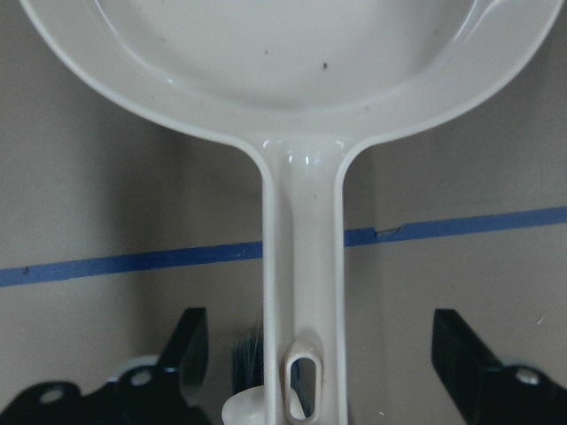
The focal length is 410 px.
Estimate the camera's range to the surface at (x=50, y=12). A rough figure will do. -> 17 centimeters
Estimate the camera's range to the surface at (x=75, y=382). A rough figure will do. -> 23 centimeters
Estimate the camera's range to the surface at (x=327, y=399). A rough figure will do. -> 18 centimeters
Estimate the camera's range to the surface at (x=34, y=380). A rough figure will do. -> 23 centimeters
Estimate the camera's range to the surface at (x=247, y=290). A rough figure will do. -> 23 centimeters
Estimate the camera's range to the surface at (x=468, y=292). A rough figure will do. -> 24 centimeters
